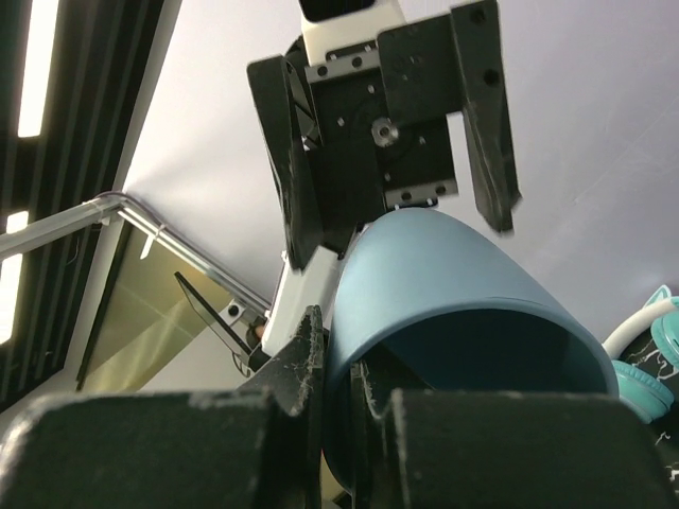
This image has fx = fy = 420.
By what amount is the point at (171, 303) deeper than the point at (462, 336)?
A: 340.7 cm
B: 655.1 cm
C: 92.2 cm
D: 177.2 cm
A: 340.7 cm
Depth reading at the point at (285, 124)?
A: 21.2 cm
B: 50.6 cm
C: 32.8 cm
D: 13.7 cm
A: 21.2 cm
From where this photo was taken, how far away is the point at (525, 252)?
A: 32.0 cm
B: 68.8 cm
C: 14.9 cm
B: 68.8 cm
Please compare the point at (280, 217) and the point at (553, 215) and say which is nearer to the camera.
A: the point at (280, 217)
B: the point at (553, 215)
B: the point at (553, 215)
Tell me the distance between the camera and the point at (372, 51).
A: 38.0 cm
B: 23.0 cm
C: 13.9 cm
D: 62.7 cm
B: 23.0 cm
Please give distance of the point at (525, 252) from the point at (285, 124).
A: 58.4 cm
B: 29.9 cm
A: 58.4 cm
